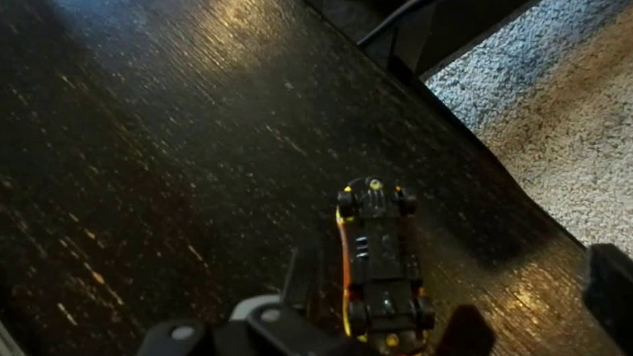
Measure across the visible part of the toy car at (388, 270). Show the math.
True span ~ 2.8 cm
Opposite edges: (343, 274), (420, 268)
Apparent span = sqrt((420 - 343)**2 + (274 - 268)**2) = 77 px
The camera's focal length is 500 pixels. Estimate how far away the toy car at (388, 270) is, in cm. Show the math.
Distance = focal length * true span / apparent span = 500 * 2.8 / 77 = 18.2 cm
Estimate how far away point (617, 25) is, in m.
0.82
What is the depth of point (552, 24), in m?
0.80
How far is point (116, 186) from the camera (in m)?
0.20
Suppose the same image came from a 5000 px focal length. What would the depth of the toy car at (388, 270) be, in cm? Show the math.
Distance = focal length * true span / apparent span = 5000 * 2.8 / 77 = 181.8 cm
